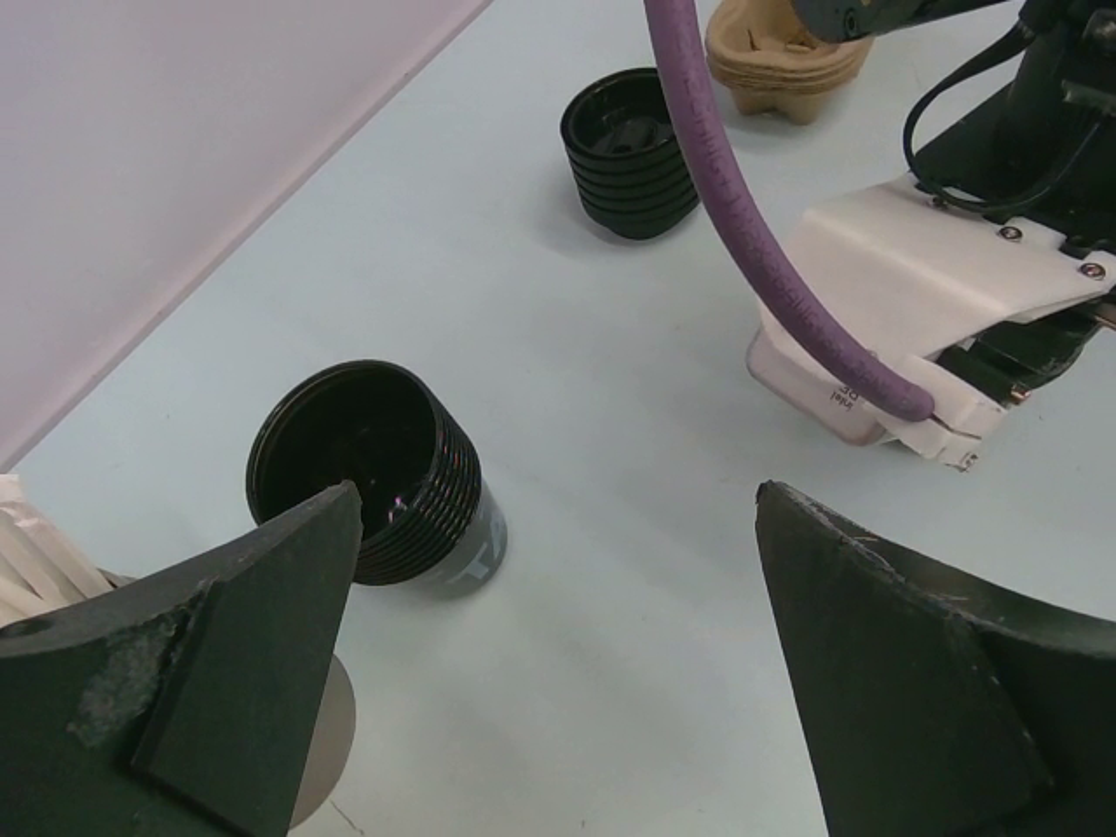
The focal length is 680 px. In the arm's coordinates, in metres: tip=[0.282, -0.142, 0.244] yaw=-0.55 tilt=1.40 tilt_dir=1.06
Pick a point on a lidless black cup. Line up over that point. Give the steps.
Lidless black cup: pixel (361, 422)
Going straight down, the gripper lands at: (668, 675)
Error right in the picture ~ -0.126 m
Error up in the picture ~ 0.104 m
Picture right, in the arm's axes = (cos(yaw), sin(yaw)) = (cos(-0.55), sin(-0.55)) = (0.853, -0.523)
Picture up, in the arm's axes = (-sin(yaw), cos(yaw)) = (0.523, 0.853)
Move = error right * picture right + error up * picture up = -0.126 * (0.853, -0.523) + 0.104 * (0.523, 0.853) = (-0.053, 0.155) m
New position = tip + move = (0.282, -0.142) + (-0.053, 0.155) = (0.229, 0.013) m
Distance to move = sqrt((-0.053)**2 + 0.155**2) = 0.164 m
Already lined up (within 0.02 m)? 0.164 >= 0.02, so no
